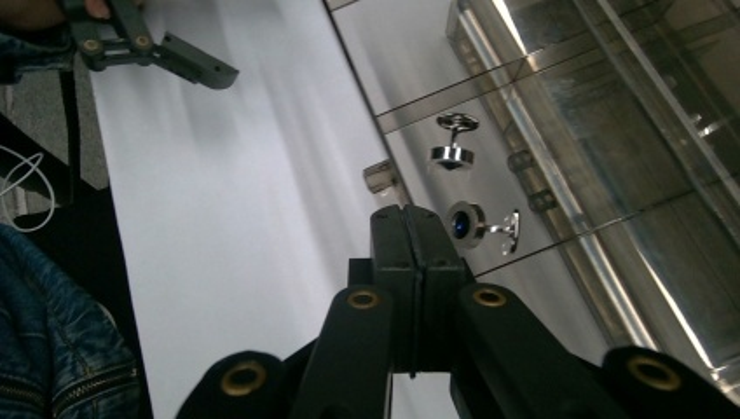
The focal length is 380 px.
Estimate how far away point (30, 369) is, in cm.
24.2
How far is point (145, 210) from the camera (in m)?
0.238
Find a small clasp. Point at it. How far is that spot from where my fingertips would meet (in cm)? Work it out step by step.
Where the fingertips would meet: pixel (399, 231), depth ≈ 11.2 cm
Small clasp: pixel (379, 175), depth ≈ 14.3 cm
Forward = object depth - fingertip depth = 14.3 - 11.2 = 3.1 cm
Right of the fingertips ≈ -0.5 cm
Down from the fingertips ≈ -1.9 cm
Straight-line distance = sqrt(forward^2 + right^2 + down^2) = sqrt(3.1^2 + (-0.5)^2 + (-1.9)^2) = 3.7 cm
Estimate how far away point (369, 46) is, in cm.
26.0
